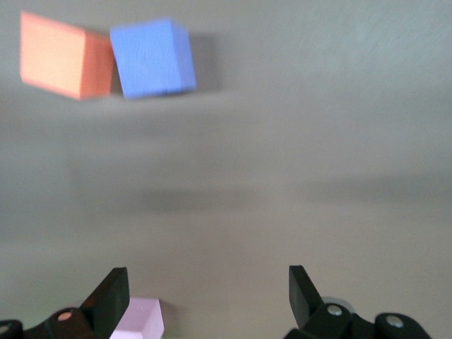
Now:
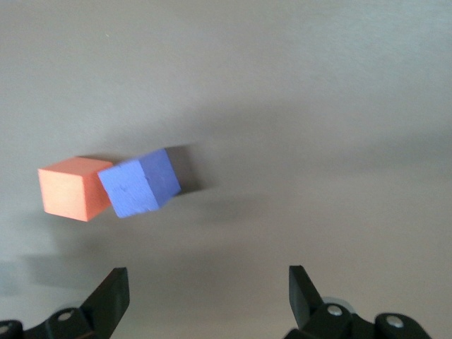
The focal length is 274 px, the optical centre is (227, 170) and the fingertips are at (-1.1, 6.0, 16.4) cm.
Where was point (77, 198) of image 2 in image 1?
[72, 63]
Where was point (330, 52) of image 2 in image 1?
out of view
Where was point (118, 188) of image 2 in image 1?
[133, 53]
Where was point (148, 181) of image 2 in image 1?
[175, 49]
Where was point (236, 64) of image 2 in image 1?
out of view
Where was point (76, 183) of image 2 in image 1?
[75, 42]
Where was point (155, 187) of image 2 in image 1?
[180, 62]
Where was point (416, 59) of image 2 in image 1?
out of view
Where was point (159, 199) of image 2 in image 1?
[183, 78]
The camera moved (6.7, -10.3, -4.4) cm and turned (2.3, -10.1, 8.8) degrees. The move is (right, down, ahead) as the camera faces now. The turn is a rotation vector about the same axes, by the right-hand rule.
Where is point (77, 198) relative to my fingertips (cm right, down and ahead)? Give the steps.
Match in image 1: (72, 63)
Lens distortion: small
Corrected for the turn = (72, 63) rotated by (-2.3, 10.1, -8.8) degrees = (120, 103)
Shift in y = 103 - 198 = -95 px
Pixels from centre = 103 - 170 = -67 px
Depth = (focal length * move down - pixels from centre * move ahead) / shift = (274 * (-10.3) - (-67) * (-4.4)) / (-95) = (-2822.2 - 294.8) / (-95) = -3117 / (-95) = 32.8 cm
Right of the camera ~ -18.2 cm
Down from the camera ~ 3.4 cm
Offset = (right, down, depth) - fingertips = (-18.2, 3.4, 32.8) - (-1.1, 6.0, 16.4) = (-17.1, -2.6, 16.4) cm
Would closing now pinch that exact spot? no
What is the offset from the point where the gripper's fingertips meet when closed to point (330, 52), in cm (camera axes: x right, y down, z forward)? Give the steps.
Match in image 1: out of view, so can't triangulate
Depth by eye ~ 26.7 cm
Right of the camera = (x - centre x) * depth / focal length = (330 - 227) * 26.7 / 274 = 10.0 cm
Down from the camera = (y - centre y) * depth / focal length = (52 - 170) * 26.7 / 274 = -11.5 cm
Offset = (right, down, depth) - fingertips = (10.0, -11.5, 26.7) - (-1.1, 6.0, 16.4) = (11.1, -17.5, 10.3) cm
Would closing now pinch that exact spot? no
